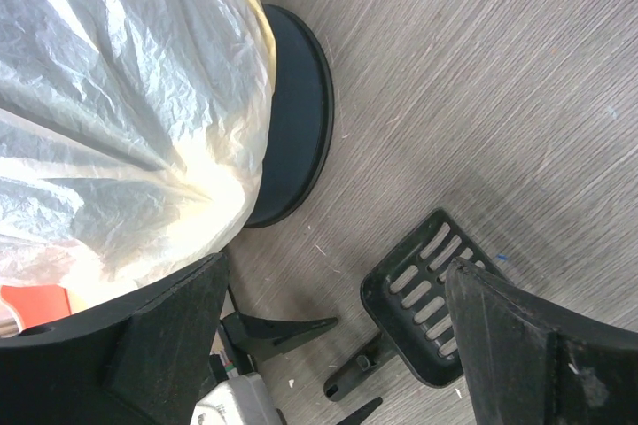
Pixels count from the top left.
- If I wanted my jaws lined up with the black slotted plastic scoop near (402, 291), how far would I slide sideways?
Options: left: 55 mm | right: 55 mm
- right: 55 mm
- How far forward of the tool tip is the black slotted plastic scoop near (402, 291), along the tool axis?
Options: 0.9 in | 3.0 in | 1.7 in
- 3.0 in
